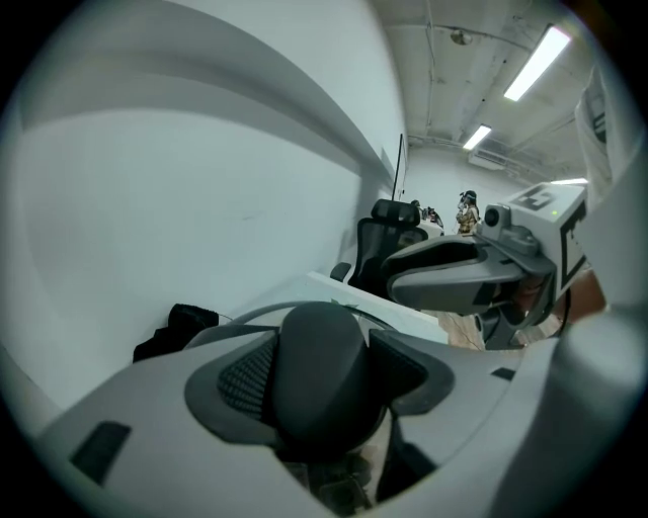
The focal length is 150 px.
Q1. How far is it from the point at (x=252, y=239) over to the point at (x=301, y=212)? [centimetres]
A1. Roughly 27.7 centimetres.

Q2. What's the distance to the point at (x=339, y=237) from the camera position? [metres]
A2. I'd say 1.161 metres.

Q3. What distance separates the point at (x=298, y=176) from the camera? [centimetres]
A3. That's 59.9 centimetres.

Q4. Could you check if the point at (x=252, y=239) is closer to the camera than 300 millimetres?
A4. no

